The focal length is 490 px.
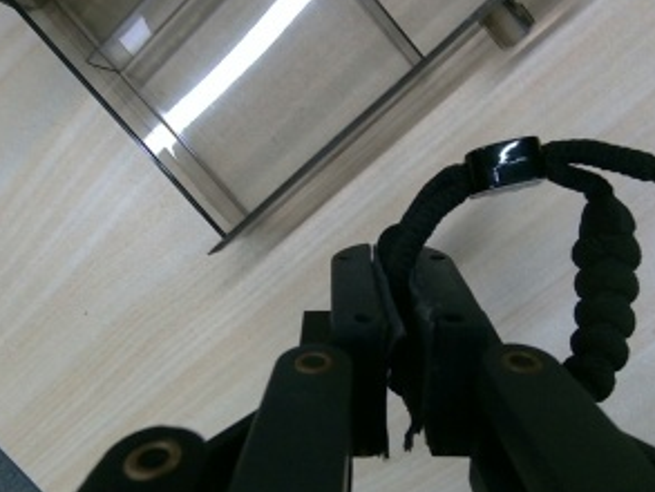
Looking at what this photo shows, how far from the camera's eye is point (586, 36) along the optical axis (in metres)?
0.141

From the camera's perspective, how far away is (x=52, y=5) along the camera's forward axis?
0.161 meters

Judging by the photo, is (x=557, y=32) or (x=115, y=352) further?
(x=115, y=352)

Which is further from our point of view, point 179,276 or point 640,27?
point 179,276

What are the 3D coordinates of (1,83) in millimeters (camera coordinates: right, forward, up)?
(-111, 170, 55)

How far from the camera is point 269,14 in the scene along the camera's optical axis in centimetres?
15.3

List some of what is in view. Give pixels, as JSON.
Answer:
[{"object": "black braided cord", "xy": [600, 273]}]

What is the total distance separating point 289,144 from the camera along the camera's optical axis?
0.521ft

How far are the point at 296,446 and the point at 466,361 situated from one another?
0.106 ft

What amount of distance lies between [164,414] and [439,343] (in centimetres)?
14.1

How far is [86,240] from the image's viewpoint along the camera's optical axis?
17.5cm

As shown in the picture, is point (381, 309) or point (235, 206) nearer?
point (381, 309)

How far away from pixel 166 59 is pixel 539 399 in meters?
0.150

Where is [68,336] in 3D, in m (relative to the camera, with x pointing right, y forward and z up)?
(-0.095, 0.182, -0.033)

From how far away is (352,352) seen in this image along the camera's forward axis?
3.02 inches

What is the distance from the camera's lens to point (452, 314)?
7.8 centimetres

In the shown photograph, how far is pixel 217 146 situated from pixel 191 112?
1.4 cm

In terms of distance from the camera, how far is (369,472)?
0.571 ft
